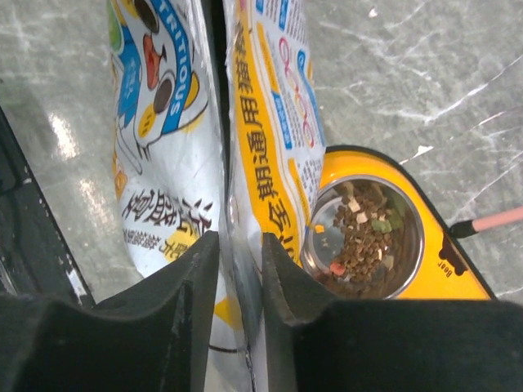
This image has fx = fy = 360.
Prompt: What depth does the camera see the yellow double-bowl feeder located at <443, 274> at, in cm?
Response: 38.8

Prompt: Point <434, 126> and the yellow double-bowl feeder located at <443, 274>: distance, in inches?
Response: 7.1

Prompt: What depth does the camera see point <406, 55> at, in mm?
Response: 437

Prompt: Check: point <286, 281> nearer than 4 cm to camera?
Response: no

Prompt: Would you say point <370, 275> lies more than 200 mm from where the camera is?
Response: yes

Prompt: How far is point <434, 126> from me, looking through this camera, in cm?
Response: 44.0

